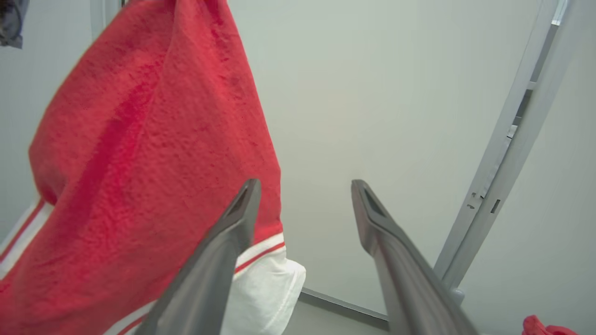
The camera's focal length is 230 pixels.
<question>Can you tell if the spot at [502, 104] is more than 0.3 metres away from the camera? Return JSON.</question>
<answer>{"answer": true}</answer>
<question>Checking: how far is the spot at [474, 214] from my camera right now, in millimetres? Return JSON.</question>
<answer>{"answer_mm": 493}</answer>
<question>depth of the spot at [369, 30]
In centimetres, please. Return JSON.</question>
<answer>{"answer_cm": 45.2}</answer>
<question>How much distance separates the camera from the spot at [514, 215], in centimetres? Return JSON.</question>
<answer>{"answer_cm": 46.7}</answer>
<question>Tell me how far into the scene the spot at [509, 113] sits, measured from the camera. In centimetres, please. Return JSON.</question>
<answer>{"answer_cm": 43.5}</answer>
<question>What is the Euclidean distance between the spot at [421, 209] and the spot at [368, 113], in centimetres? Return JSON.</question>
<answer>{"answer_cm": 25.2}</answer>
